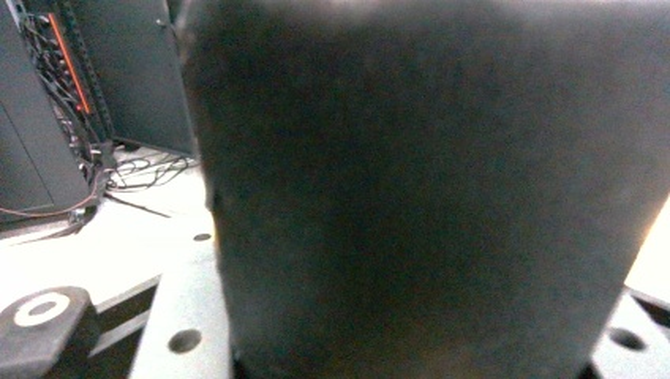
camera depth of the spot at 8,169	1.15 m
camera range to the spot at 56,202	1.27 m
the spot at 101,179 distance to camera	1.49 m
